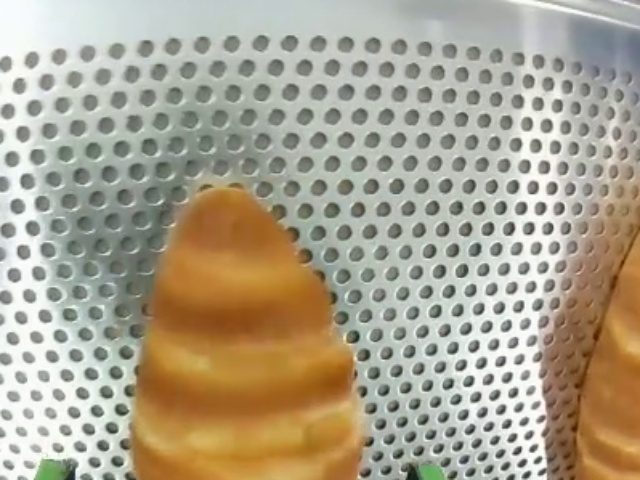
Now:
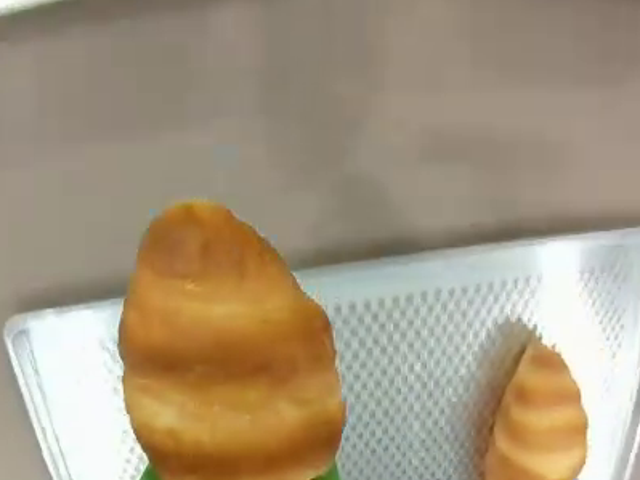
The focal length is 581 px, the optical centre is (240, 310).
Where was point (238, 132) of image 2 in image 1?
out of view
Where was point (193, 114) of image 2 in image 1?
out of view
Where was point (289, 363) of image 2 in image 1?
moved
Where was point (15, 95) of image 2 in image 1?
out of view
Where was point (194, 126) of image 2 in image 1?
out of view
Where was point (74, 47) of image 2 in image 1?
out of view
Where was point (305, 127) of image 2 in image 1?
out of view
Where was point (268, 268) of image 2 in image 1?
moved
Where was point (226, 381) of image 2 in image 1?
moved
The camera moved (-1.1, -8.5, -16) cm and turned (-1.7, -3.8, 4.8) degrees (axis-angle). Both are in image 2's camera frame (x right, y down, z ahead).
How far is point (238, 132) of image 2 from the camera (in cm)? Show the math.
Match in image 1: out of view, so can't triangulate
Estimated depth ≈ 27.3 cm
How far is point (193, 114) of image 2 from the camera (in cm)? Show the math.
Match in image 1: out of view, so can't triangulate
Estimated depth ≈ 26.9 cm
